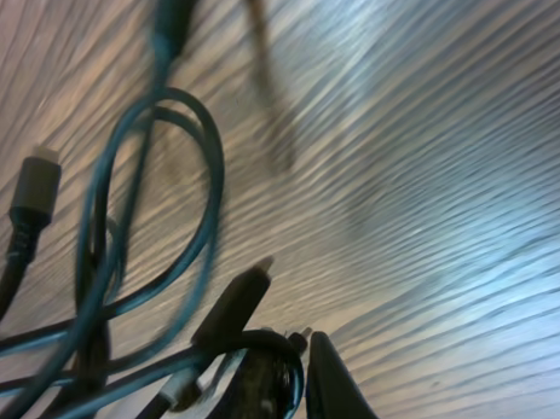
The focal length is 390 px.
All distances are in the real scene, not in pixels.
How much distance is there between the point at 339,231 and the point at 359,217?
0.038 feet

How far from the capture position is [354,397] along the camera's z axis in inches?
2.49

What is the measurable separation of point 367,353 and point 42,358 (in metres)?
0.250

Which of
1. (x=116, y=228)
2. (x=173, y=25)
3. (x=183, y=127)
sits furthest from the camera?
(x=116, y=228)

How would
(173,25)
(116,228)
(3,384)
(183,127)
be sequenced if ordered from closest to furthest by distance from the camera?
(173,25) → (183,127) → (116,228) → (3,384)

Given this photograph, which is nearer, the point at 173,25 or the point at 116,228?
the point at 173,25

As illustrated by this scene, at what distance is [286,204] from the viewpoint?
16.9 centimetres

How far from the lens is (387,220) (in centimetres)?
15.5

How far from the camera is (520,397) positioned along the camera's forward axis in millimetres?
174

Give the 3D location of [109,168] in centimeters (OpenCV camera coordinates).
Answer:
(-8.2, -2.0, 19.4)

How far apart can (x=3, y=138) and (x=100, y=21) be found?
0.318 feet

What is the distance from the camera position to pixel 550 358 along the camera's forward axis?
0.158 m

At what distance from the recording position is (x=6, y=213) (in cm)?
24.1

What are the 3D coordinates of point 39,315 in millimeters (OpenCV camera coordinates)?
(-168, 75, 286)

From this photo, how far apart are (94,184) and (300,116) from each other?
117mm

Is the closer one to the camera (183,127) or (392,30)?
(392,30)

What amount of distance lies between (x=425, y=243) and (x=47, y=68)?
17.9 centimetres

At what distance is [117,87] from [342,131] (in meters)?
0.098

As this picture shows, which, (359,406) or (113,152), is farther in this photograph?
(113,152)

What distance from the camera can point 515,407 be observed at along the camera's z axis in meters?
0.177

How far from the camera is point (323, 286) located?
0.600 ft

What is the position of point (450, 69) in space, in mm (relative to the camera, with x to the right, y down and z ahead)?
(55, -45, 121)

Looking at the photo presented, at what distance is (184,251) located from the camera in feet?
0.669
